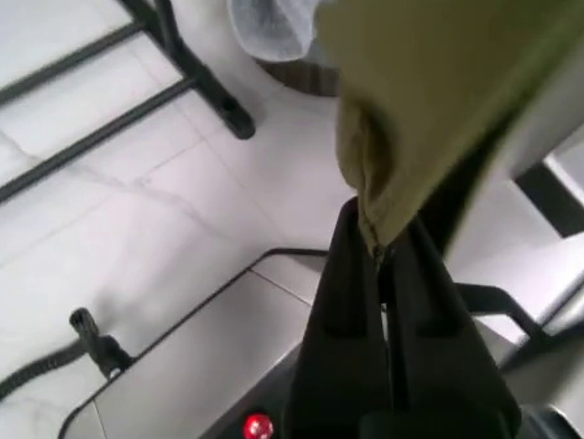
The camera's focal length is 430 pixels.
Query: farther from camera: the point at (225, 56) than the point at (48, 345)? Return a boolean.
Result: True
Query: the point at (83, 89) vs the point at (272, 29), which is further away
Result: The point at (83, 89)
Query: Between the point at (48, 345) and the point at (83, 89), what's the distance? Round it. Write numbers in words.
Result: Sixteen inches
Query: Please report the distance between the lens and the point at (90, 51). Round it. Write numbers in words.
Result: Thirty inches
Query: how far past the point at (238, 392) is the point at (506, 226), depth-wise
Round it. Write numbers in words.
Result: Thirteen inches
